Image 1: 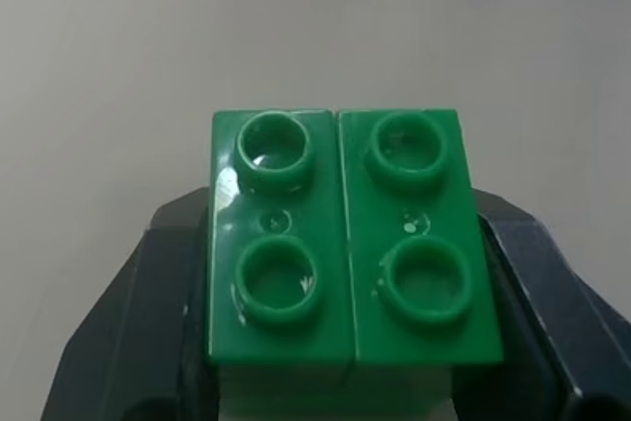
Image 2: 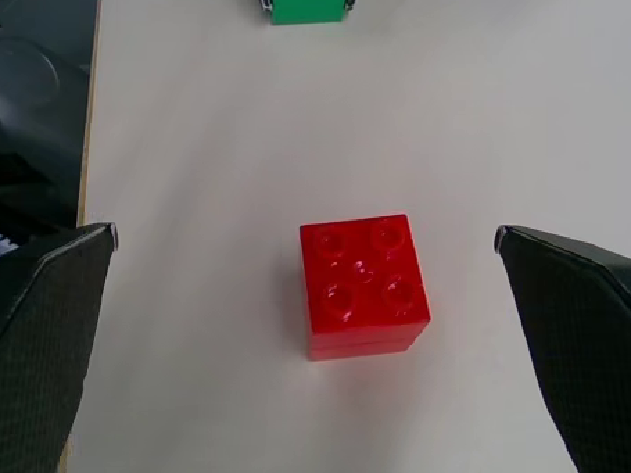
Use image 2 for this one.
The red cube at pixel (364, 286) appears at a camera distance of 14.4 centimeters.
